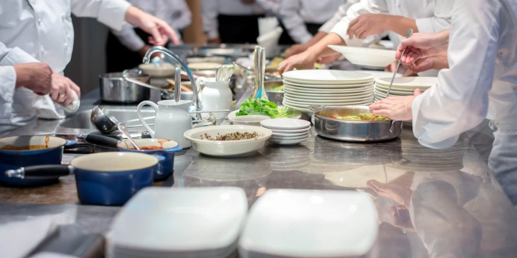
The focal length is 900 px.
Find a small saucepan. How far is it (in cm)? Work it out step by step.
Location: (101, 175)
Endpoints: (5, 174), (152, 175)
Size in pixels = √((152 − 5)² + (175 − 174)²) = 147 px
Physical size ≈ 30.6 cm
Depth = focal length × physical size ÷ size in pixels = 900 × 30.6 ÷ 147 = 187.3 cm
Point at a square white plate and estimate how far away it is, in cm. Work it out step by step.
Location: (181, 219)
Endpoints: (111, 227), (247, 210)
Size in pixels = √((247 − 111)² + (227 − 210)²) = 137 px
Physical size ≈ 24.7 cm
Depth = focal length × physical size ÷ size in pixels = 900 × 24.7 ÷ 137 = 162.3 cm
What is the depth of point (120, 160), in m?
1.93
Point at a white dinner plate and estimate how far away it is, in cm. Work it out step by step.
Location: (326, 77)
Endpoints: (282, 75), (373, 77)
Size in pixels = √((373 − 282)² + (77 − 75)²) = 91 px
Physical size ≈ 27.9 cm
Depth = focal length × physical size ÷ size in pixels = 900 × 27.9 ÷ 91 = 275.9 cm
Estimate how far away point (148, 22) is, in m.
3.29
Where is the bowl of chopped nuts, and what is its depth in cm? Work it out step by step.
Location: (228, 140)
Endpoints: (185, 137), (269, 138)
Size in pixels = √((269 − 185)² + (138 − 137)²) = 84 px
Physical size ≈ 20.6 cm
Depth = focal length × physical size ÷ size in pixels = 900 × 20.6 ÷ 84 = 220.7 cm
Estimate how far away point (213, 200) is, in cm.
167.8
